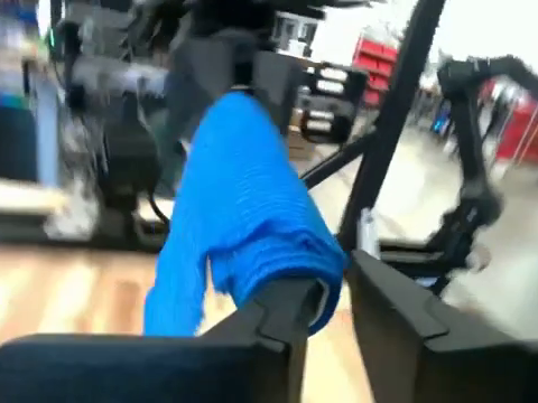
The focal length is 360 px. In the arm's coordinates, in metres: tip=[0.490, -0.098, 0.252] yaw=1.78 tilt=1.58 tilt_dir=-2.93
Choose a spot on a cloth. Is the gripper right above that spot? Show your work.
Cloth: pixel (250, 218)
Going straight down, the gripper lands at: (325, 267)
Gap right in the image ~ -0.025 m
Gap up in the image ~ 0.006 m
Image right, in the arm's axes = (cos(yaw), sin(yaw)) = (cos(1.78), sin(1.78)) = (-0.208, 0.978)
Image up, in the arm's axes = (-sin(yaw), cos(yaw)) = (-0.978, -0.208)
Move = gap right * image right + gap up * image up = -0.025 * (-0.208, 0.978) + 0.006 * (-0.978, -0.208) = (-0.001, -0.026) m
New position = tip + move = (0.490, -0.098) + (-0.001, -0.026) = (0.489, -0.124) m
Distance to move = sqrt((-0.001)**2 + (-0.026)**2) = 0.026 m
Lined up (within 0.02 m)? 0.026 >= 0.02, so no
